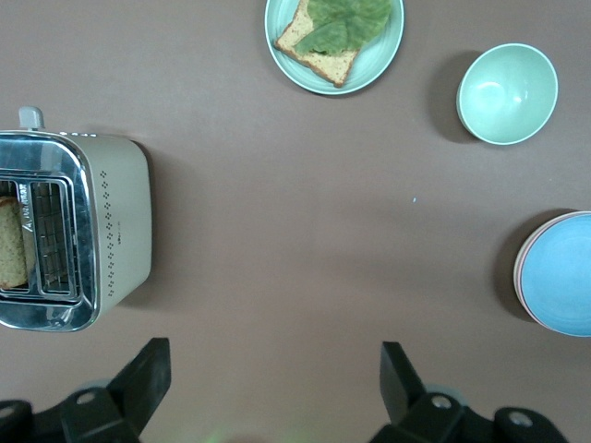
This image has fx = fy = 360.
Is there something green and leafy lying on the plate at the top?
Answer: Yes, there is.
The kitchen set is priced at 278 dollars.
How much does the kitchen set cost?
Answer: 278 dollars
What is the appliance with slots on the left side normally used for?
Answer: It is normally used for toasting slices of bread.
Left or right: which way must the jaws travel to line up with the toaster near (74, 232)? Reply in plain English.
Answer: Confirmed: left.
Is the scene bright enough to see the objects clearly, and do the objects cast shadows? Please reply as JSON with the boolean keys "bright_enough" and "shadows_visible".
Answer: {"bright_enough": true, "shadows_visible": true}
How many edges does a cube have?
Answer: Twelve edges
